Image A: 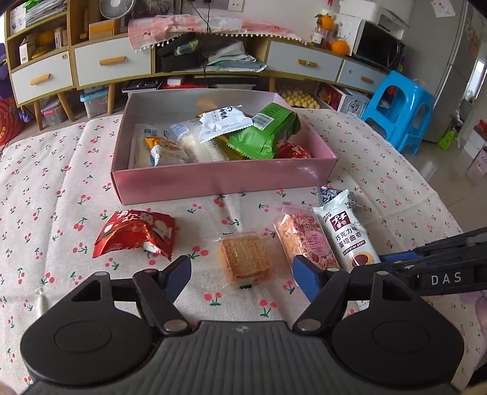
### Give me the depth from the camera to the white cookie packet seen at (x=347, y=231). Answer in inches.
7.7 in.

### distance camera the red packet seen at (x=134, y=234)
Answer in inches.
6.5 in.

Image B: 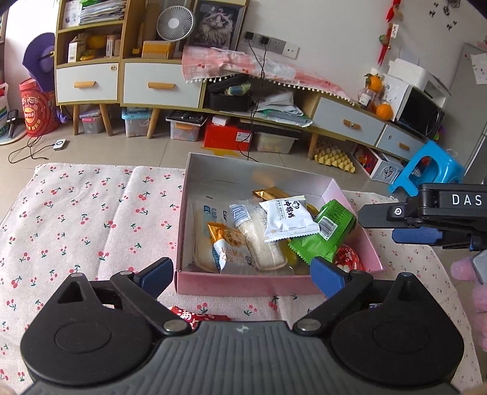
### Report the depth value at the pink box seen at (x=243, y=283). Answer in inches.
7.8 in.

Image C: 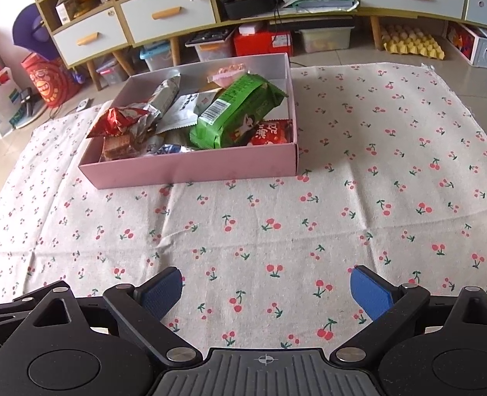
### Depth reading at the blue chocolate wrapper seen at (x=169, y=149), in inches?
11.4 in.

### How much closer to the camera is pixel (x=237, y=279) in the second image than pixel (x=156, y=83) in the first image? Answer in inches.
27.3 in.

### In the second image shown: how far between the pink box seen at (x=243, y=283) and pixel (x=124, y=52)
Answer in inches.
40.0 in.

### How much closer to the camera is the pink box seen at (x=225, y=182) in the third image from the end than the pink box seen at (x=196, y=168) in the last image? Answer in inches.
2.5 in.

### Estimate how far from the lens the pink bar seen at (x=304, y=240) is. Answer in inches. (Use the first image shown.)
7.4 in.

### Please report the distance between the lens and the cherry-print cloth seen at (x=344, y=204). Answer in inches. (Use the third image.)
10.3 in.

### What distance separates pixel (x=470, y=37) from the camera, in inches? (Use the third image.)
32.2 in.

